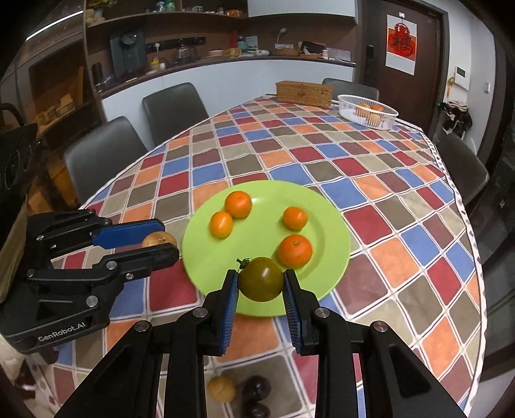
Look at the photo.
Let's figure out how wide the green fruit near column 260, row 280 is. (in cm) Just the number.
2.6
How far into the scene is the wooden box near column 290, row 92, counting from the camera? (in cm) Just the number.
75.2
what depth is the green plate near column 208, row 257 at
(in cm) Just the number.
24.0
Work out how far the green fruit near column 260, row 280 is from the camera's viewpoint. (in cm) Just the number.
10.7
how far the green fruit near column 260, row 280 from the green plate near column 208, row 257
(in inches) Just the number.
5.9
